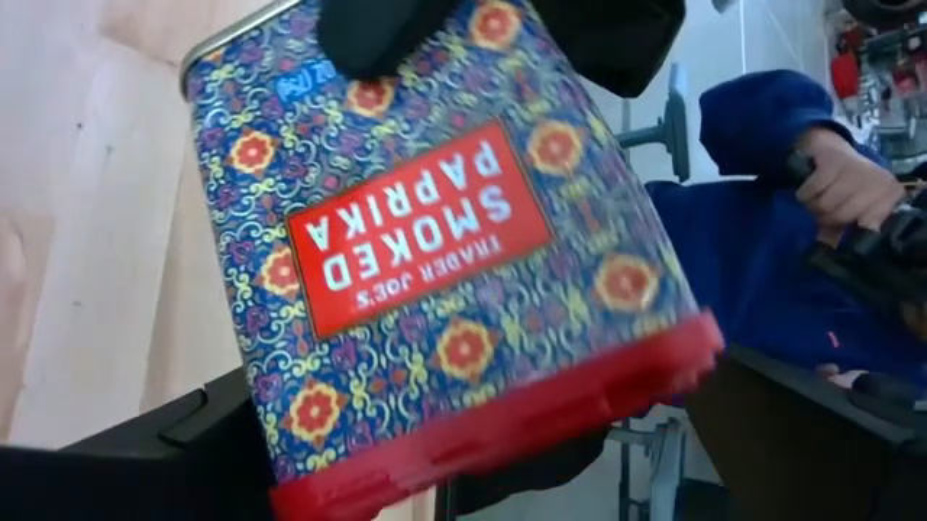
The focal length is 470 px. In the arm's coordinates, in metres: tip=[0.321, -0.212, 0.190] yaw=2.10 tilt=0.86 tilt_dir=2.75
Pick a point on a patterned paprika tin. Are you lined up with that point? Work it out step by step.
Patterned paprika tin: pixel (465, 310)
Where the gripper would land if it went straight down: (237, 335)
Gap right in the image ≈ -0.040 m (measured parallel to the ground, though from here the point appears right of the landing spot)
Gap up in the image ≈ 0.007 m
Image right, in the arm's axes = (cos(yaw), sin(yaw)) = (cos(2.10), sin(2.10)) = (-0.505, 0.863)
Image up, in the arm's axes = (-sin(yaw), cos(yaw)) = (-0.863, -0.505)
Move = gap right · image right + gap up · image up = -0.040 · (-0.505, 0.863) + 0.007 · (-0.863, -0.505) = (0.014, -0.038) m
Goal = tip + move = (0.321, -0.212) + (0.014, -0.038) = (0.335, -0.250) m
Distance to move = √(0.014² + (-0.038)²) = 0.040 m
Lined up (within 0.02 m)? 0.040 ≥ 0.02, so no
